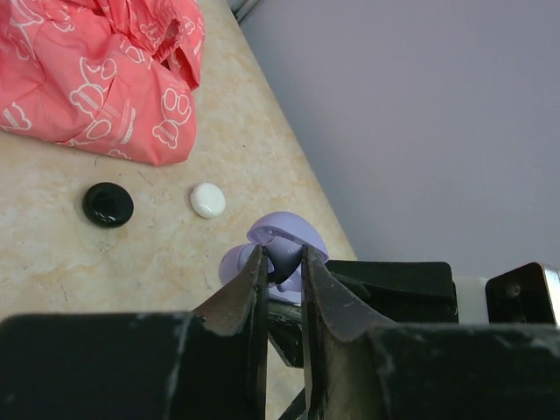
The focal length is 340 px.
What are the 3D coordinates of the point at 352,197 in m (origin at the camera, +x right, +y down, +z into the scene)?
(0.143, -0.028, 0.721)

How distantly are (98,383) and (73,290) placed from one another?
0.332 meters

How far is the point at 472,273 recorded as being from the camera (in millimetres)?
619

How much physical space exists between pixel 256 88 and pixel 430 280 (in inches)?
22.50

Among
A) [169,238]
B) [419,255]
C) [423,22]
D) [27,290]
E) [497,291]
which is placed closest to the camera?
[497,291]

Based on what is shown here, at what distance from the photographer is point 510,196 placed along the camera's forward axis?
22.03 inches

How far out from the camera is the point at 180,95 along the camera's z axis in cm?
40.1

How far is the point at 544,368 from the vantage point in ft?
0.100

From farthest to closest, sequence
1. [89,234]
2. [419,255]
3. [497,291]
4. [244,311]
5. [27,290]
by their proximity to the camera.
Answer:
[419,255], [89,234], [27,290], [497,291], [244,311]

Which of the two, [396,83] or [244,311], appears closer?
[244,311]

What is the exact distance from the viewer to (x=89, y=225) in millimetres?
339

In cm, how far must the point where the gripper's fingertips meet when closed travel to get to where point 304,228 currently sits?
2.2

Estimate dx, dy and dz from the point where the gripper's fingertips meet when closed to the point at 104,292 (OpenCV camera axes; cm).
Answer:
(-17.3, 6.0, 17.6)

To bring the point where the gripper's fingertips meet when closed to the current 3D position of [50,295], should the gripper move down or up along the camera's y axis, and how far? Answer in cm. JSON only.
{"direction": "down", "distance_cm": 5.4}

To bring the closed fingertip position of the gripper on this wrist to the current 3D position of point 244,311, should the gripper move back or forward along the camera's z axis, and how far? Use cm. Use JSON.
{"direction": "back", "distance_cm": 7.0}

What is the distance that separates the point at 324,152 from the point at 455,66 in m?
0.287

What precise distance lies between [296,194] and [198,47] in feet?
0.958

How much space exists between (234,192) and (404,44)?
0.405 meters

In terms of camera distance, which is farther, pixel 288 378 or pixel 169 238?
pixel 288 378

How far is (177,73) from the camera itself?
0.495 m

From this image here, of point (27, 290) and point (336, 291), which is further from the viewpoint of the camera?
point (27, 290)

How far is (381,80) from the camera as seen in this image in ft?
2.094

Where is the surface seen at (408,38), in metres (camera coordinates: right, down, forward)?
(0.218, -0.303, 0.598)

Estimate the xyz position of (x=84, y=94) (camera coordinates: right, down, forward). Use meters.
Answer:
(-0.185, -0.108, 0.313)

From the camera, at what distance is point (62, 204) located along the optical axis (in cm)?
32.9

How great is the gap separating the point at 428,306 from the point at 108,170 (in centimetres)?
34.8

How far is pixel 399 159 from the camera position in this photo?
650mm
